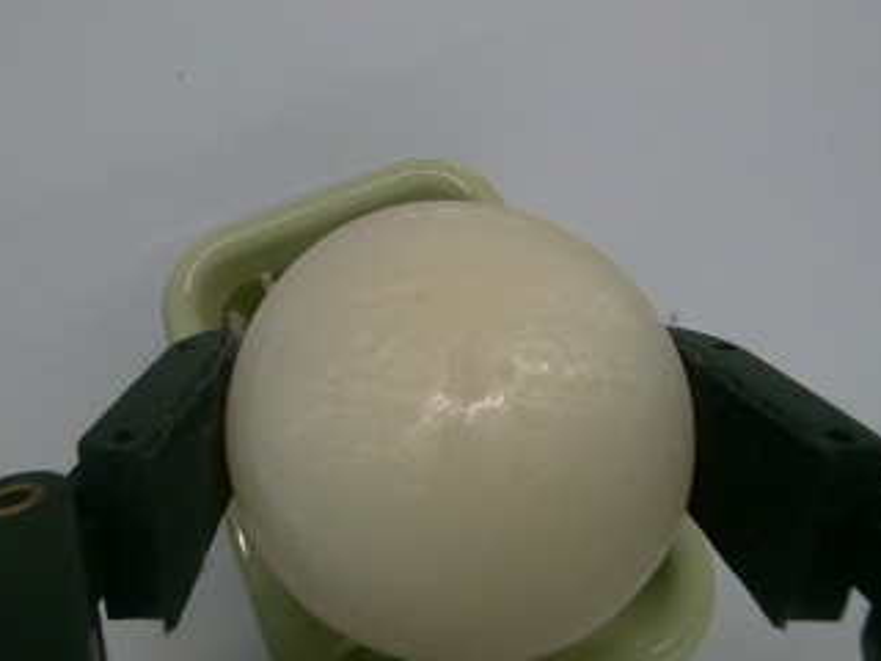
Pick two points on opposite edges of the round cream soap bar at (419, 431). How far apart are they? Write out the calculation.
True size ≈ 6.2 cm
Opposite edges: (229, 431), (692, 431)
Size in the image = 692 - 229 = 463 px
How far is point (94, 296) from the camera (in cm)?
17.2
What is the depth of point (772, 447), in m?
0.072
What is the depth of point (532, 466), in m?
0.070
